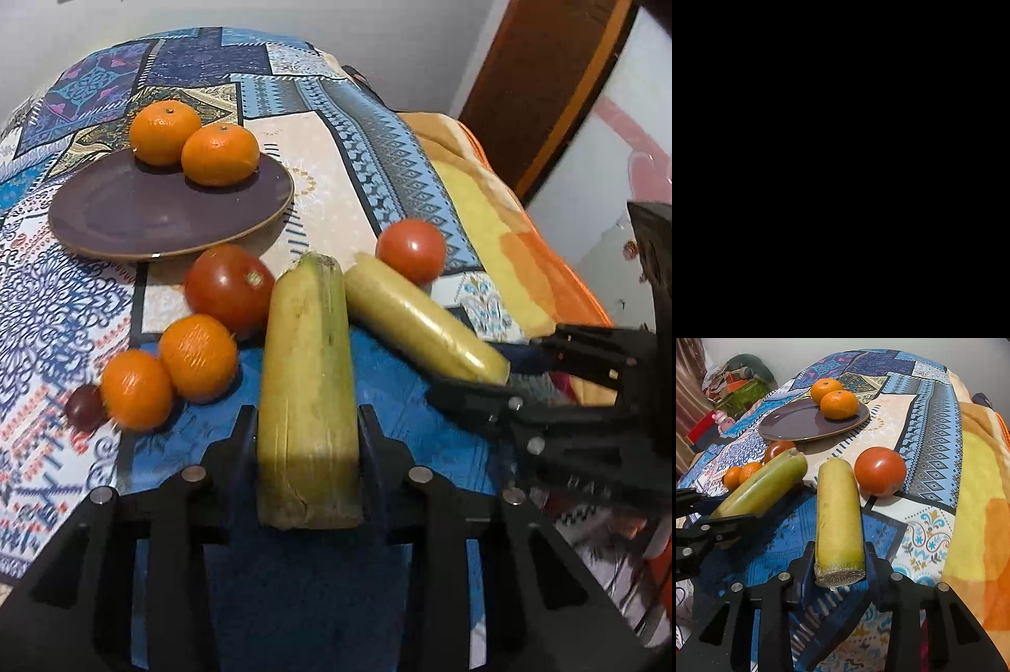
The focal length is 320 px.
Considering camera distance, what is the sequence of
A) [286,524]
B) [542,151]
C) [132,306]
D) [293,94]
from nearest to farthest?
[286,524] → [132,306] → [293,94] → [542,151]

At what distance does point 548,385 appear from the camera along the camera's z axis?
0.628ft

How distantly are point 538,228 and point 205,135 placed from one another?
4.334ft

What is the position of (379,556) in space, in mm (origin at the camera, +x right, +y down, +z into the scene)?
(20, 92, 109)

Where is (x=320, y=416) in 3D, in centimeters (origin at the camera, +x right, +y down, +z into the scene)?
(-0.5, 2.5, 9.8)

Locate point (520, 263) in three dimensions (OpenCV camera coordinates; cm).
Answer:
(17.7, -6.8, 26.0)

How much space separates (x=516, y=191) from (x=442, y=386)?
134.6cm

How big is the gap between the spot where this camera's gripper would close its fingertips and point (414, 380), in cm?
6.9

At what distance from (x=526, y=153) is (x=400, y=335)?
200.6 cm

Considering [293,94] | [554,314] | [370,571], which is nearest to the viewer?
[370,571]

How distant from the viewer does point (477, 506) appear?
6.9 centimetres

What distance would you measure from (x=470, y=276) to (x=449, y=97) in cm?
225.5

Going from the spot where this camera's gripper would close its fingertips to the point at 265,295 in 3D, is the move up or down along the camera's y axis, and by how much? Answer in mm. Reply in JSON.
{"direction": "up", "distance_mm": 53}

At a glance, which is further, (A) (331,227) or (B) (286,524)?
(A) (331,227)

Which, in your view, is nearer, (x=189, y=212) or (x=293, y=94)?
(x=189, y=212)

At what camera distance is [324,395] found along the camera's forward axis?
0.337 feet

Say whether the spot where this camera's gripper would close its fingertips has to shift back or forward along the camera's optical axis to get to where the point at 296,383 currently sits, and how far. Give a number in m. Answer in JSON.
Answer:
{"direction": "back", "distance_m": 0.026}

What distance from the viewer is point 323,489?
0.284 ft

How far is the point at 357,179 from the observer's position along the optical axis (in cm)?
26.2

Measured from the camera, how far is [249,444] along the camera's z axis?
0.307 feet

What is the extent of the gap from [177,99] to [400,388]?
41.4 cm

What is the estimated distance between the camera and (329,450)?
0.304 ft

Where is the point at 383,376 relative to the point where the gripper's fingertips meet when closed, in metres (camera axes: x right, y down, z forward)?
(0.037, -0.012, 0.040)

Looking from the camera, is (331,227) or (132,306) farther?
(331,227)

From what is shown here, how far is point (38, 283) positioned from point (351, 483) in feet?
0.738

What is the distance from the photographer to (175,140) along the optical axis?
0.203 m

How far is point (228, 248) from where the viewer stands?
0.483 ft
